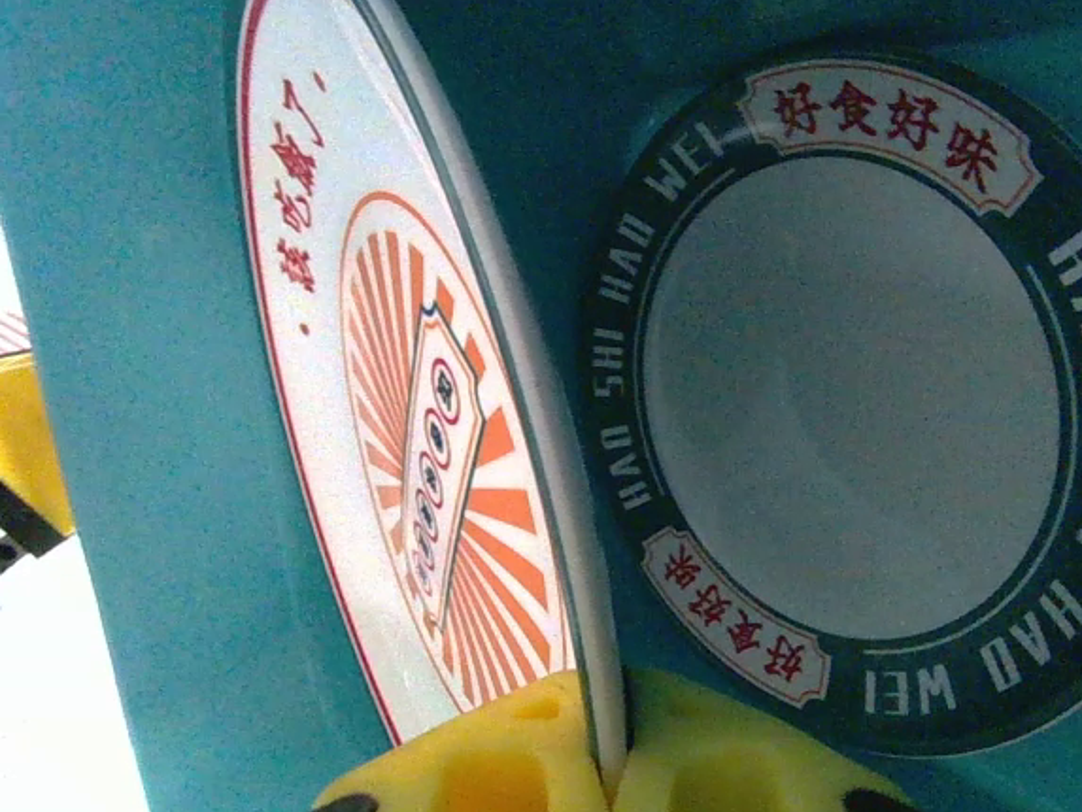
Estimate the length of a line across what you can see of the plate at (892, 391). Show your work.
Actual size ~ 17.0 cm
Opposite edges: (892, 51), (892, 752)
Size in the image = 752 - 51 = 701 px
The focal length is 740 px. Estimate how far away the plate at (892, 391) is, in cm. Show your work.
Distance = focal length * actual size / size in the image = 740 * 17.0 / 701 = 17.9 cm
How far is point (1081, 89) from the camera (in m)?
0.14
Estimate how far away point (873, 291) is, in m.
0.17
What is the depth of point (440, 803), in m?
0.07
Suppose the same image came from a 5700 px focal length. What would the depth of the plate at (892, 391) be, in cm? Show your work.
Distance = focal length * actual size / size in the image = 5700 * 17.0 / 701 = 138.2 cm
